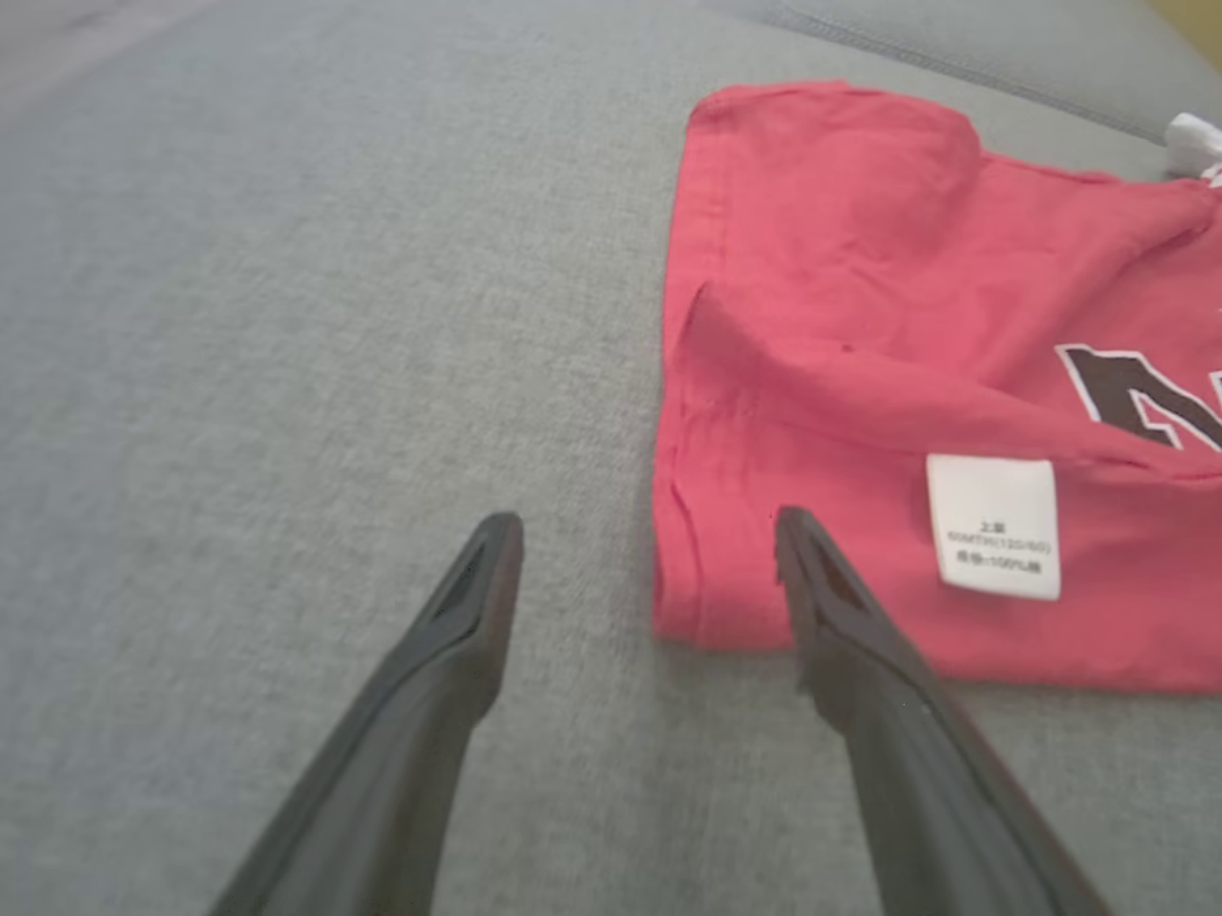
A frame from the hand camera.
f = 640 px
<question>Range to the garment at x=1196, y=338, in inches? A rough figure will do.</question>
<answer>Its depth is about 8 inches.</answer>
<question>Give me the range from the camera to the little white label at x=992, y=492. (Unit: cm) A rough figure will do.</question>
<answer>Close to 14 centimeters.</answer>
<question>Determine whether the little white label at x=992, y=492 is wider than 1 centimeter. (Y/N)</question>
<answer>Y</answer>
